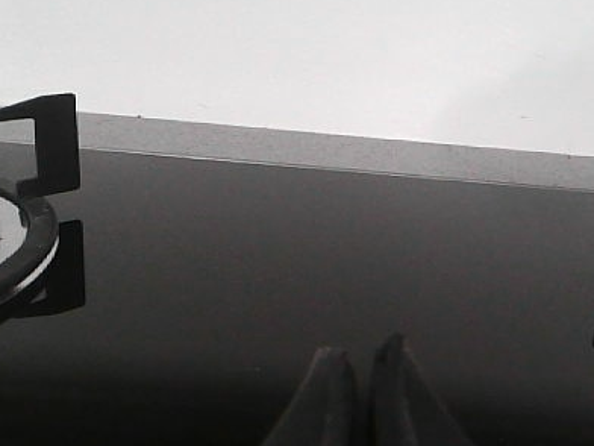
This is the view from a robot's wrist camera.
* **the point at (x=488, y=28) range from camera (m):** 0.515
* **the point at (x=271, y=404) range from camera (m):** 0.260
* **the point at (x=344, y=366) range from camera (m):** 0.106
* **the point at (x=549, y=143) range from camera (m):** 0.546
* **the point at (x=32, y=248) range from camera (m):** 0.334
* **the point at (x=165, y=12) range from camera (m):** 0.521
